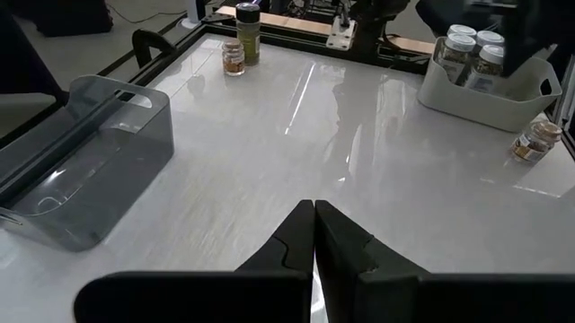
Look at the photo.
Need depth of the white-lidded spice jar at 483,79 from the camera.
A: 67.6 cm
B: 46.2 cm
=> B
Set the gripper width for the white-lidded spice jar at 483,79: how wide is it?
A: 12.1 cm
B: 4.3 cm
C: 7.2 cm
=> B
